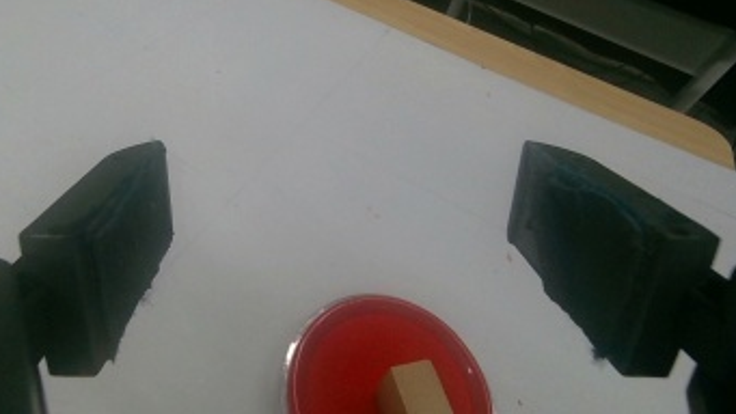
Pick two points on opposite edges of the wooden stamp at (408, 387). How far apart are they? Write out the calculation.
Physical size ≈ 1.9 cm
Endpoints: (383, 387), (441, 387)
Size in pixels = 441 − 383 = 58 px
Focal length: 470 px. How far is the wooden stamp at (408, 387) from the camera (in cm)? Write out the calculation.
Depth = focal length × physical size ÷ size in pixels = 470 × 1.9 ÷ 58 = 15.4 cm
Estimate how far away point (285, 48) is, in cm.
33.6
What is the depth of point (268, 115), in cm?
28.5
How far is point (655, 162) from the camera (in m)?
0.313
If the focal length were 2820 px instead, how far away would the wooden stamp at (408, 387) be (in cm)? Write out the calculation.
Depth = focal length × physical size ÷ size in pixels = 2820 × 1.9 ÷ 58 = 92.4 cm
